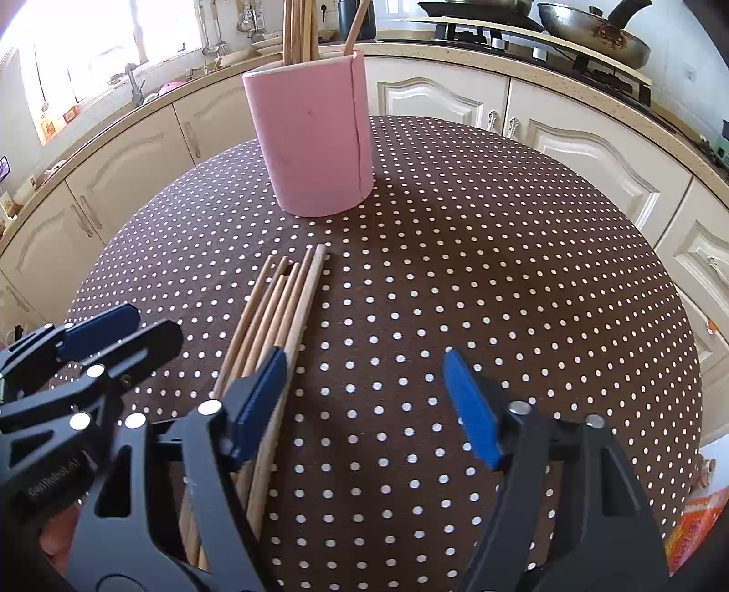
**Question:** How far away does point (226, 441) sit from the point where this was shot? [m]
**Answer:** The camera depth at point (226, 441) is 0.061 m.

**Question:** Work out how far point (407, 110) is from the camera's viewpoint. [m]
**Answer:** Point (407, 110) lies at roughly 0.622 m from the camera.

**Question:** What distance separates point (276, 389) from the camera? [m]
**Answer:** From where the picture was taken, point (276, 389) is about 0.096 m away.

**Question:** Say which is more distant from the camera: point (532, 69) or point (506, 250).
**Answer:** Between point (532, 69) and point (506, 250), the more distant from the lens is point (532, 69).

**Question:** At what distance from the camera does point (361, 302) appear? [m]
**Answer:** Seen from the camera, point (361, 302) lies at a depth of 0.151 m.

